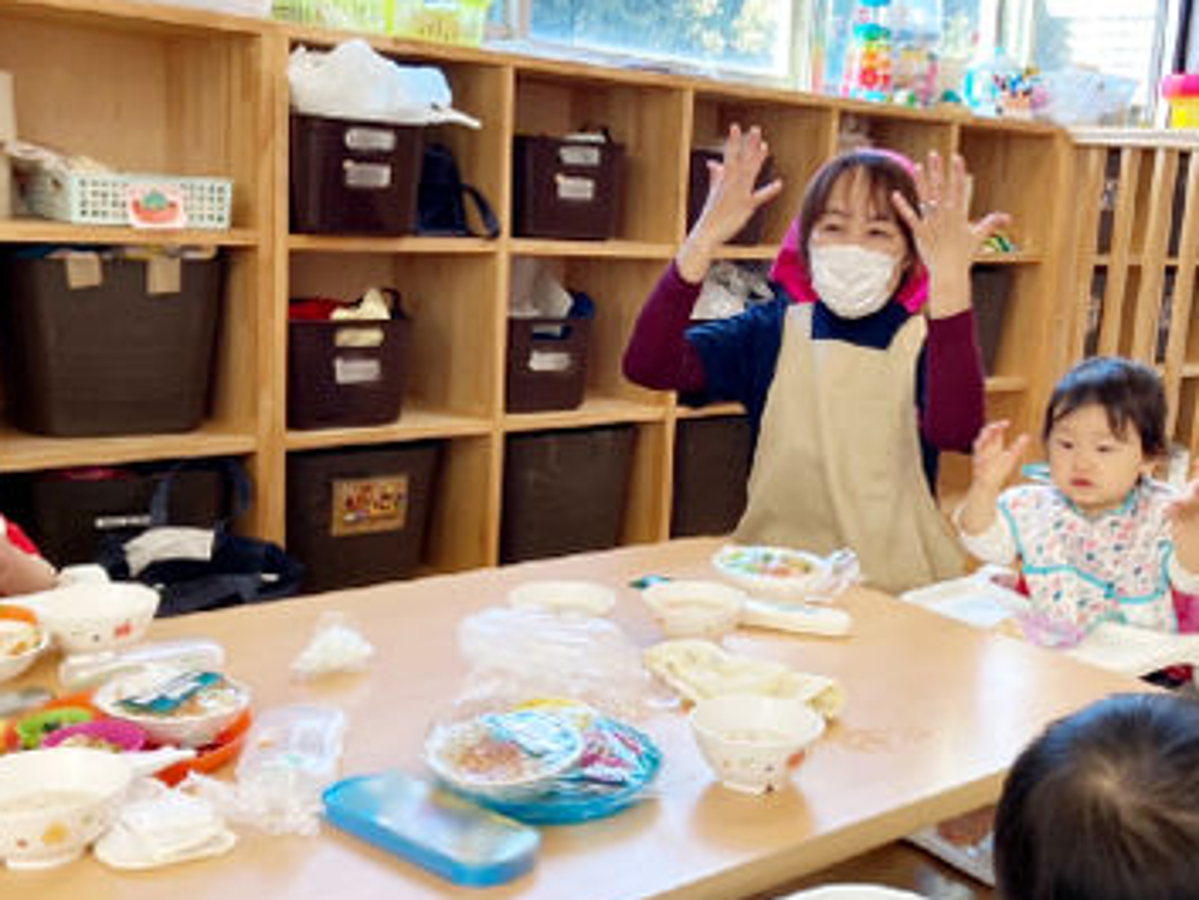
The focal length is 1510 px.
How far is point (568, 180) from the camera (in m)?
3.273
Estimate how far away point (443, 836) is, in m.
1.056
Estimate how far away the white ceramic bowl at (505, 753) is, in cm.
116.5
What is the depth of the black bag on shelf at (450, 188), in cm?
314.3
